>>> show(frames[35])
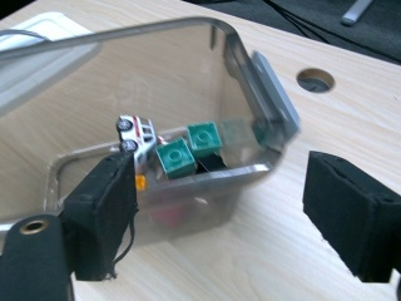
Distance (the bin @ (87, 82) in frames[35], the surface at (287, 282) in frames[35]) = 0.262 m
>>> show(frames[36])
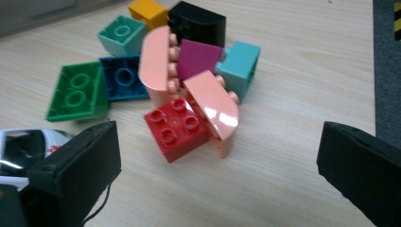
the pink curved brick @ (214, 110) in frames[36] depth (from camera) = 0.120 m
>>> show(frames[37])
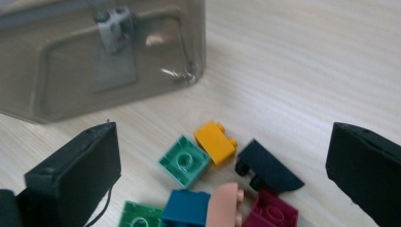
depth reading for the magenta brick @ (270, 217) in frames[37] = 0.155 m
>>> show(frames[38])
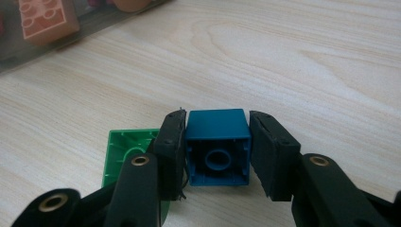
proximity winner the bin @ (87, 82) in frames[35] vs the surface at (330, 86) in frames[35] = the bin @ (87, 82) in frames[35]
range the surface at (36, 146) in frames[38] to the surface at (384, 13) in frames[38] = 0.261 m
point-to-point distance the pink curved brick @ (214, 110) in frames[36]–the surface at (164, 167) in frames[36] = 0.053 m
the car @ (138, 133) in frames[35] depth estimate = 0.278 m
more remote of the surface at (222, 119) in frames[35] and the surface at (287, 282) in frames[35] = the surface at (222, 119) in frames[35]
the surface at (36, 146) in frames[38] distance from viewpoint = 0.144 m
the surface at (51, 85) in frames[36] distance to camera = 0.181 m
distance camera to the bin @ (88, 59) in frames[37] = 0.158 m
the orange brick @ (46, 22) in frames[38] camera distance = 0.147 m
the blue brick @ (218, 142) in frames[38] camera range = 0.090 m
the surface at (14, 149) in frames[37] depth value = 0.229 m
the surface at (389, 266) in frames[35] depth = 0.071 m
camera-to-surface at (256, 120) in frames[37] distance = 0.212 m
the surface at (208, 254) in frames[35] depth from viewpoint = 0.251 m
